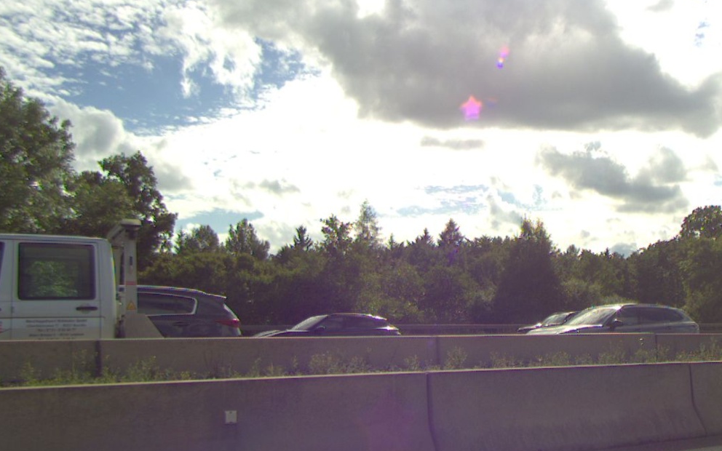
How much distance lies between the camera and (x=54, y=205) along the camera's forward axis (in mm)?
35176

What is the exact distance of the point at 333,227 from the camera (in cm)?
3703

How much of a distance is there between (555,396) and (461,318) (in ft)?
109

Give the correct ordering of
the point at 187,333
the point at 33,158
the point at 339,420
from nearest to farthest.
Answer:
the point at 339,420 < the point at 187,333 < the point at 33,158

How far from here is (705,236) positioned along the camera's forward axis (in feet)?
180

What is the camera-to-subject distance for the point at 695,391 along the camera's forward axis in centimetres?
785

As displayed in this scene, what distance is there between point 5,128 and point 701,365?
30720 mm

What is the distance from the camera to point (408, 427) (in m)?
6.29

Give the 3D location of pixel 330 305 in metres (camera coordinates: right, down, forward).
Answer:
(-1.42, 3.81, 35.74)

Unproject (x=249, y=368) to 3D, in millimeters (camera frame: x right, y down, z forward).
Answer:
(-1044, 1309, 6864)

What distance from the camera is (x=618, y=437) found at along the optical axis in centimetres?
708

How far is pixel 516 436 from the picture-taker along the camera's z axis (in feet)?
21.5

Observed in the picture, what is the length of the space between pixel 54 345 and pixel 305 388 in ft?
7.34

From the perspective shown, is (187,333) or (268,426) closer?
(268,426)

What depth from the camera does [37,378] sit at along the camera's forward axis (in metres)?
5.54

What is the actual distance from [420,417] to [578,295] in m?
40.1

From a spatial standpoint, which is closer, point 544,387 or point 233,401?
point 233,401

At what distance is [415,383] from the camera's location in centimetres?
637

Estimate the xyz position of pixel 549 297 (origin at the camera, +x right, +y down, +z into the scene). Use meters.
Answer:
(11.35, 4.09, 41.95)

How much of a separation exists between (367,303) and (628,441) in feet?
97.7

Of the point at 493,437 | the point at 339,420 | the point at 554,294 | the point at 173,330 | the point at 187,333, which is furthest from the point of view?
the point at 554,294

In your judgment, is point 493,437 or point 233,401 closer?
point 233,401

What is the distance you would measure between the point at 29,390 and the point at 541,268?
39.6 meters
